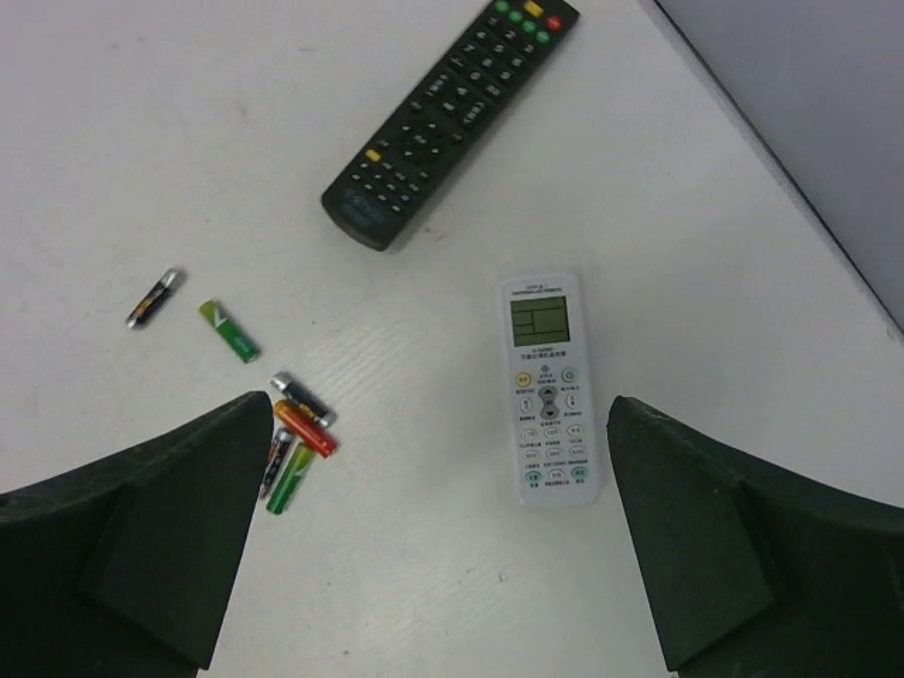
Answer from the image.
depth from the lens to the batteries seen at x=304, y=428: 317 millimeters
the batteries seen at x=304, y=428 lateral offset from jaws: 79 millimeters left
